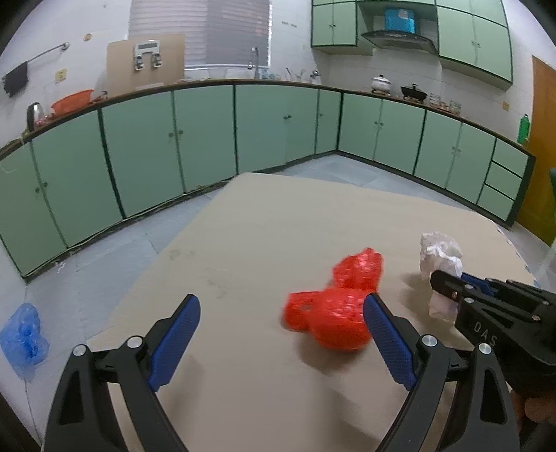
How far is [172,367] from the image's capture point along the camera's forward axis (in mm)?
68

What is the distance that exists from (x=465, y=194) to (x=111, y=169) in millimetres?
2665

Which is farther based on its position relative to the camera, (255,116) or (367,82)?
(367,82)

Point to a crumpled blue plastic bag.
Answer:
(23, 336)

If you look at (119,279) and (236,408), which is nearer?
(236,408)

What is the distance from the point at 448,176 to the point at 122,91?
8.516 ft

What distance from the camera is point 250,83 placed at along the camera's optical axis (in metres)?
1.289

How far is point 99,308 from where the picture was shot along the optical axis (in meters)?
0.653

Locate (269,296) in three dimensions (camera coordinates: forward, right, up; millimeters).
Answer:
(188, -7, -61)

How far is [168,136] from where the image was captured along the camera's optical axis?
110.1cm

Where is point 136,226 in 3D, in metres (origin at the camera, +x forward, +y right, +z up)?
(1.136, -0.848, 0.005)

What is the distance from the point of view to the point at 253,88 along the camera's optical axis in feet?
4.337

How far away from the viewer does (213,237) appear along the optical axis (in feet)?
0.834

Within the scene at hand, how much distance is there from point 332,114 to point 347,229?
217.1 centimetres

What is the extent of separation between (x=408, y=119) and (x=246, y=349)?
2209 mm

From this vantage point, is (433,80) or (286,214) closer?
(286,214)

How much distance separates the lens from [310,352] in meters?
0.142

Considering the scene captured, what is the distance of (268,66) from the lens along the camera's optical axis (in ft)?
5.978
